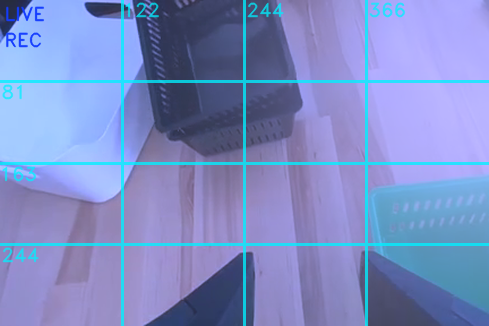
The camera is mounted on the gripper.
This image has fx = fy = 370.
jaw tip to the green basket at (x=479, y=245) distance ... 8.6 inches
